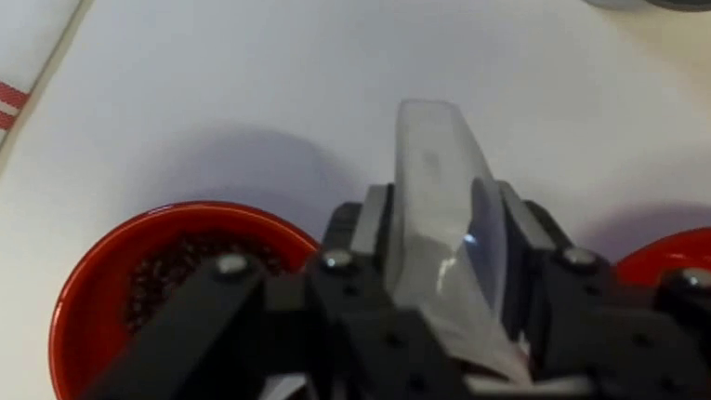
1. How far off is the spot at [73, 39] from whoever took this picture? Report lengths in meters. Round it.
0.35m
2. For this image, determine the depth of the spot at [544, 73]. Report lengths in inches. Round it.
15in
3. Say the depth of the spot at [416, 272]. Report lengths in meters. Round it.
0.16m
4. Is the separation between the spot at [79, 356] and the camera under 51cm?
yes
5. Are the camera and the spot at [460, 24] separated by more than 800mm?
no
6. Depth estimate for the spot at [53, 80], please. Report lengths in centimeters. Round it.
36cm
